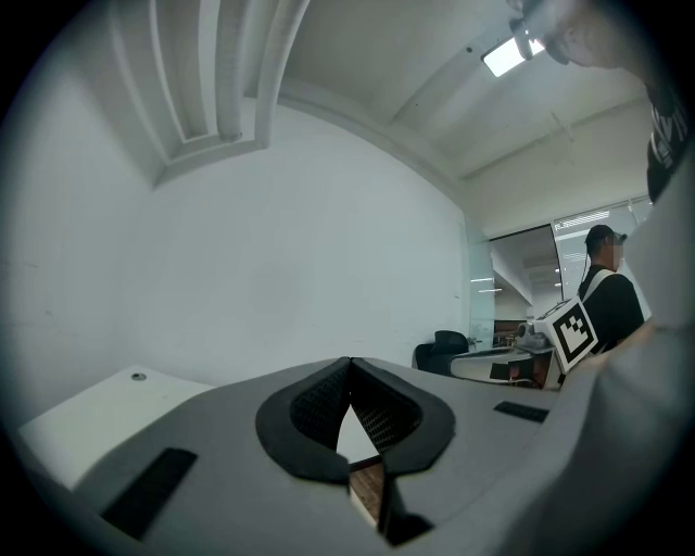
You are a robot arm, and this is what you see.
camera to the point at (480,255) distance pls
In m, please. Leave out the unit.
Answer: 1.64
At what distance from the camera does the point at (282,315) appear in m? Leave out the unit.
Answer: 0.72
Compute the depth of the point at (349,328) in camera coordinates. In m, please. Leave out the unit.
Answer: 0.86
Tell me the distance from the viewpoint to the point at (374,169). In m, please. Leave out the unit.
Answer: 1.10
